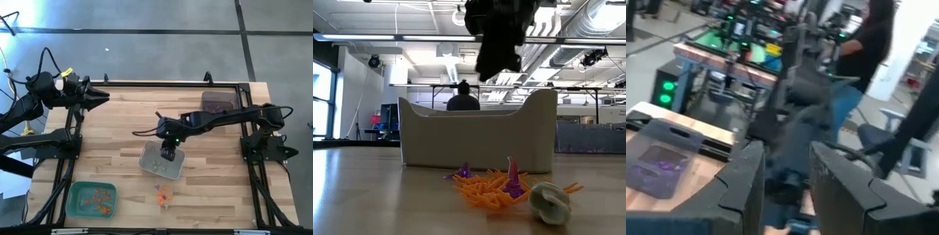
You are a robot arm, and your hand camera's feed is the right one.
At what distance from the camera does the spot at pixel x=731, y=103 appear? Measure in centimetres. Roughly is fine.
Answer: 298
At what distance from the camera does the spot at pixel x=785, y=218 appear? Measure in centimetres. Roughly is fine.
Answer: 33
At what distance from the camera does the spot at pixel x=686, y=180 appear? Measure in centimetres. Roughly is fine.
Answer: 68
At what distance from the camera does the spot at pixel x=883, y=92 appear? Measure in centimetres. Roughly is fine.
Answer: 505
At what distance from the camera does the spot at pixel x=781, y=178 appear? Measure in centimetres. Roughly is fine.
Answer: 35
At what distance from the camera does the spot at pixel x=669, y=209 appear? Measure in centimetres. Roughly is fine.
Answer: 59
